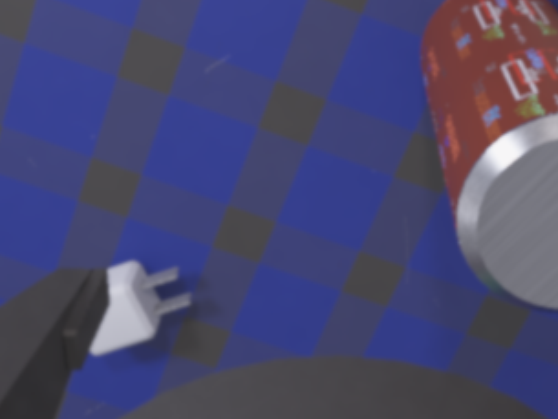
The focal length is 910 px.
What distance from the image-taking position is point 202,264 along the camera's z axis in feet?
1.238

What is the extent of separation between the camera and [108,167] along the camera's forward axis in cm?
36.0

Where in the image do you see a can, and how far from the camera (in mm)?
[542,150], 200 mm

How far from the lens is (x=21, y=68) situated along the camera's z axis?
1.127ft

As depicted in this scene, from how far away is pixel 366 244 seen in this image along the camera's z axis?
0.367 m

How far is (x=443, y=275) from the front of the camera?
371 mm

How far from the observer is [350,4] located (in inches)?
12.69

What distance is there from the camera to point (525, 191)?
20.4 centimetres

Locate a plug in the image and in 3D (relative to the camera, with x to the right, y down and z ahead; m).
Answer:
[134,306], at (-0.055, 0.037, 0.363)

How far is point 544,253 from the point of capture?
211 millimetres
